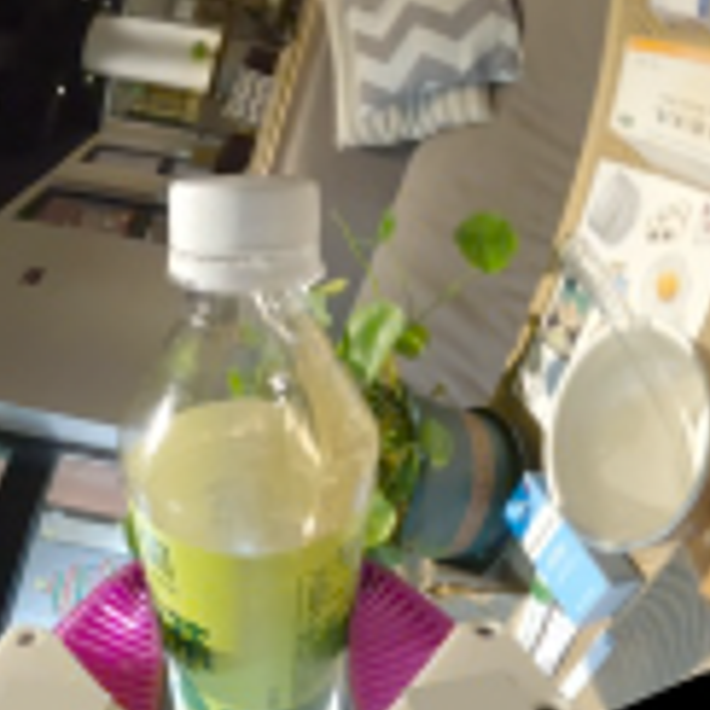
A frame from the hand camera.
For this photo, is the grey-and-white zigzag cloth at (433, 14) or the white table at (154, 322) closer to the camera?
The grey-and-white zigzag cloth.
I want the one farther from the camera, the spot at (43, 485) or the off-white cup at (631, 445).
The spot at (43, 485).
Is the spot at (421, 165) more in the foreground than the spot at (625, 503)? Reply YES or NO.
NO.
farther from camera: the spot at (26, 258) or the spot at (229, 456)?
The spot at (26, 258).
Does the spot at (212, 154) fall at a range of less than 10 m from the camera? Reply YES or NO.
YES.
